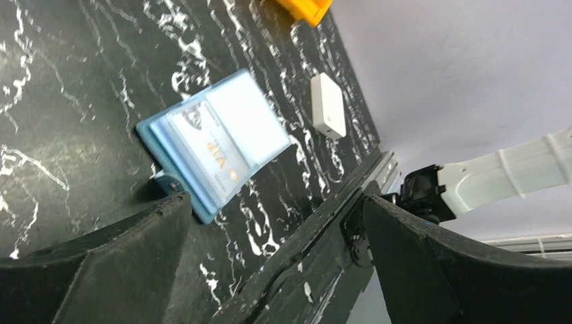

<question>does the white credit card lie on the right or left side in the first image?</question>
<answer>left</answer>
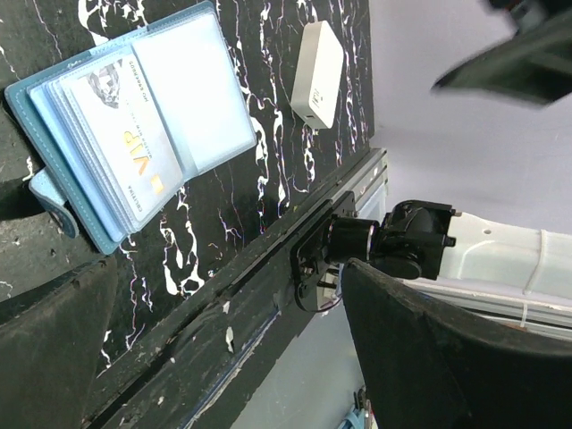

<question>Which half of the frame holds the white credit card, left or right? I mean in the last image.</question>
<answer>left</answer>
